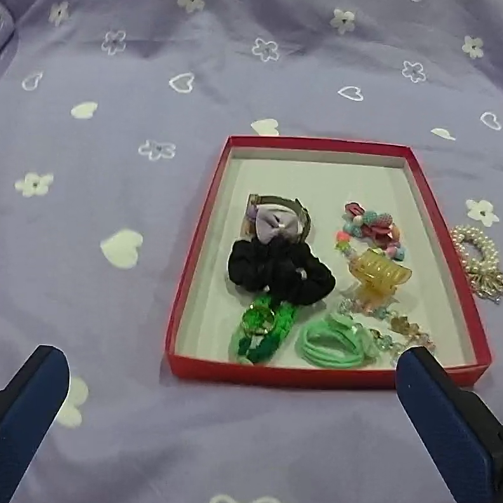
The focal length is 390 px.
What is the distance between the camera and the black scrunchie? I need it in millimetres. Use a full sentence.
Seen from the camera, the black scrunchie lies at a depth of 275 millimeters.
Quick question, how long is the black scrunchie? I need it in millimetres. Use a full sentence.
Measured end to end, the black scrunchie is approximately 83 millimeters.
